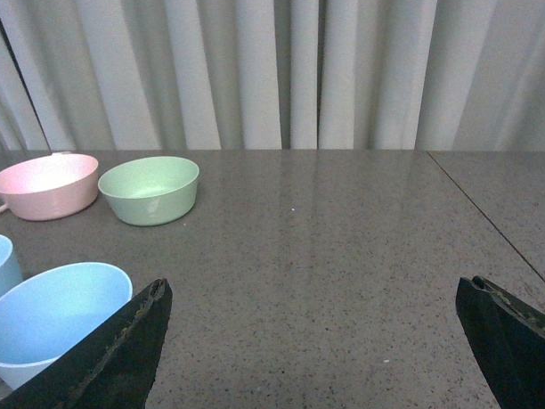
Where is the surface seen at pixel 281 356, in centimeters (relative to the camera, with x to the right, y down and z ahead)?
(0.7, 11.3, 26.2)

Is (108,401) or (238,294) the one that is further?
(238,294)

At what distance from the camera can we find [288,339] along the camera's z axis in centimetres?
27.5

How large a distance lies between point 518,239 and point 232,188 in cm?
35.3

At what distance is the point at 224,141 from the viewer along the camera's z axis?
646 millimetres

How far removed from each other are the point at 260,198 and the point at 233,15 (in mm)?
286

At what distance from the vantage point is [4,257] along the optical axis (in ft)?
0.839

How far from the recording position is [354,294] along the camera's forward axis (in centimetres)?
31.6

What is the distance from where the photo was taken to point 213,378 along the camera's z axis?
0.814ft

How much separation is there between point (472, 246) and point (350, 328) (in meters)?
0.188

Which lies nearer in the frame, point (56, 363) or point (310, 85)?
point (56, 363)

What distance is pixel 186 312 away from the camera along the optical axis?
300mm

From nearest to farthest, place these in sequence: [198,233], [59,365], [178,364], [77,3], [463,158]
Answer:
[59,365] < [178,364] < [198,233] < [77,3] < [463,158]

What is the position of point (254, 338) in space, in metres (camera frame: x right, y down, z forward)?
(-0.014, 0.105, 0.276)

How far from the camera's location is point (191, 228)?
0.412 m

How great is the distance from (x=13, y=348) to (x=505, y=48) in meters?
0.708

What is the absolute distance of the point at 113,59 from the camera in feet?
1.814

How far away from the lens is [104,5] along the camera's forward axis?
0.513 metres

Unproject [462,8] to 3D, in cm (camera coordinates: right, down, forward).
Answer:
(27.8, -28.7, 51.3)

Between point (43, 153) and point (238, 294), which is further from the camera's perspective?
point (43, 153)

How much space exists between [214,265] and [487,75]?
539 millimetres

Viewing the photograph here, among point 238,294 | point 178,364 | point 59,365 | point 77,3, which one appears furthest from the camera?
point 77,3

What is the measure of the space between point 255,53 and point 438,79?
0.301m
